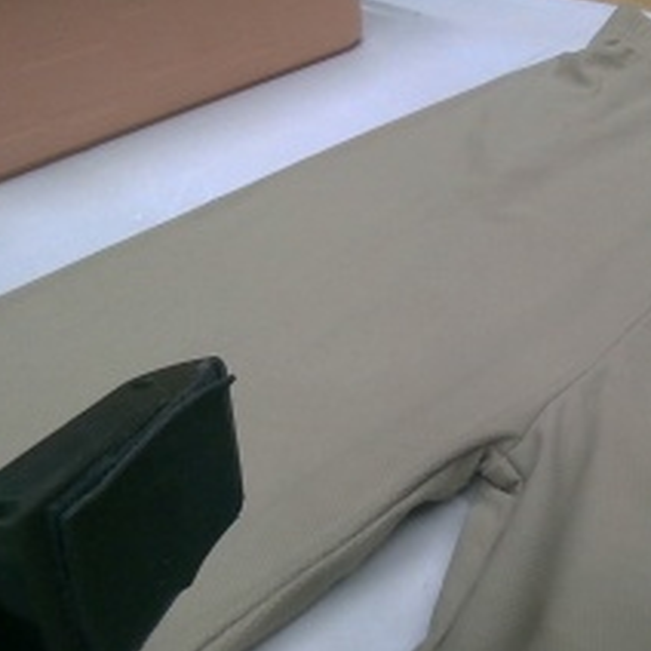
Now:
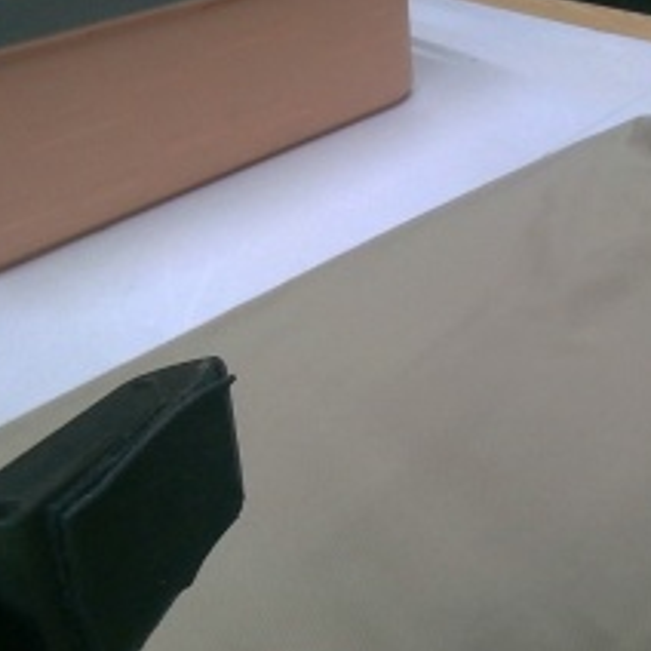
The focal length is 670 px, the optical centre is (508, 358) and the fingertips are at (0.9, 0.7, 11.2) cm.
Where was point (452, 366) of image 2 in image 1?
[403, 235]
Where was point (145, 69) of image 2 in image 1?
[125, 0]
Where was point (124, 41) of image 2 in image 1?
out of view
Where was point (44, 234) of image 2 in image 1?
[31, 151]
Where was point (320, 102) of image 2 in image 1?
[280, 44]
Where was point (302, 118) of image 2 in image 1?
[264, 57]
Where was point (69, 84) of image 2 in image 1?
[56, 10]
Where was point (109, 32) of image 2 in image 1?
out of view
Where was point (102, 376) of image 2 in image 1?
[96, 254]
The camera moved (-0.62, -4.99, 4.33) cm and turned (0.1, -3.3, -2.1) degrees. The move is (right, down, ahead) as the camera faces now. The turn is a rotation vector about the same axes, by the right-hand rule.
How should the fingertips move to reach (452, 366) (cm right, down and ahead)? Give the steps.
Same point in image 1: (403, 235)
Lens distortion: small
Corrected for the turn = (403, 235) rotated by (-0.1, 3.3, 2.1) degrees = (447, 234)
Parallax in y = 234 - 366 = -132 px
Pixels from centre = 234 - 358 = -124 px
Depth = (focal length * move down - pixels from centre * move ahead) / parallax = (670 * (-4.99) - (-124) * 4.33) / (-132) = (-3343.3 - (-536.92)) / (-132) = -2806.38 / (-132) = 21.3 cm
Right of the camera = (x - centre x) * depth / focal length = (452 - 508) * 21.3 / 670 = -1.8 cm
Down from the camera = (y - centre y) * depth / focal length = (366 - 358) * 21.3 / 670 = 0.3 cm
Offset = (right, down, depth) - fingertips = (-1.8, 0.3, 21.3) - (0.9, 0.7, 11.2) = (-2.7, -0.4, 10.1) cm
Between the fingers? no
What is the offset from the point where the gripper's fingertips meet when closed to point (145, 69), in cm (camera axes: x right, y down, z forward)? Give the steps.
Same point in image 1: (125, 0)
Lens distortion: small
Corrected for the turn = (125, 0) rotated by (-0.1, 3.3, 2.1) degrees = (188, -1)
Parallax in y = -1 - 69 = -70 px
Pixels from centre = -1 - 358 = -359 px
Depth = (focal length * move down - pixels from centre * move ahead) / parallax = (670 * (-4.99) - (-359) * 4.33) / (-70) = (-3343.3 - (-1554.47)) / (-70) = -1788.83 / (-70) = 25.6 cm
Right of the camera: about -14.0 cm
Down from the camera: about -11.2 cm
Offset = (right, down, depth) - fingertips = (-14.0, -11.2, 25.6) - (0.9, 0.7, 11.2) = (-14.9, -11.9, 14.4) cm
Between the fingers? no
